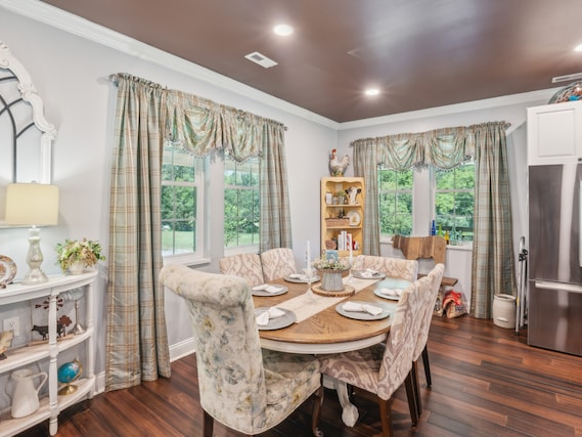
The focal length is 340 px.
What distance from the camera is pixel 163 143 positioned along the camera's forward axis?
2.80m

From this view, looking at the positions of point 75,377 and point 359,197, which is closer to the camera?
point 75,377

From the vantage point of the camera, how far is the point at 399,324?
174 cm

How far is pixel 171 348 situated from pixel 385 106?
3758 millimetres

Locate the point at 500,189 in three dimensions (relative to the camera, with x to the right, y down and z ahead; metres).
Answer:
(2.52, -0.35, 4.08)

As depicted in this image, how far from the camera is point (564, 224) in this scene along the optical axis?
3.14 m

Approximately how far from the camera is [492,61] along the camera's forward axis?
9.89 feet

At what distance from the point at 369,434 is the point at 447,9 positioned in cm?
272

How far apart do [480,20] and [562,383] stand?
278 cm

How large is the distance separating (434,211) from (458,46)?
8.03 ft

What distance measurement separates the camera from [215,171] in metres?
3.43

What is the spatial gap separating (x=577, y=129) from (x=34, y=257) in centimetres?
440

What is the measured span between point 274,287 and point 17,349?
1.66 metres

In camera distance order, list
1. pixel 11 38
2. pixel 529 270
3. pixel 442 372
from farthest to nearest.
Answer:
1. pixel 529 270
2. pixel 442 372
3. pixel 11 38

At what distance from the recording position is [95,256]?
2255mm

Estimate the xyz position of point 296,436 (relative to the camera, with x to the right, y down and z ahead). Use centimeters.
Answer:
(3, 131, 203)

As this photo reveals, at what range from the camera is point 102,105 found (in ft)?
8.25

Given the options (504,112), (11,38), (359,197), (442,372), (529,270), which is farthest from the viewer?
(359,197)

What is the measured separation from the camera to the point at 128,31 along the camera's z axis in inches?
98.1

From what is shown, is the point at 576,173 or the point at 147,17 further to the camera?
the point at 576,173

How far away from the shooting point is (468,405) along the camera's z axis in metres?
2.33

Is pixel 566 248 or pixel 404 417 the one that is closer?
pixel 404 417

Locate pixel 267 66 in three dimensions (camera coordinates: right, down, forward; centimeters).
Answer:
(-22, -140, 309)
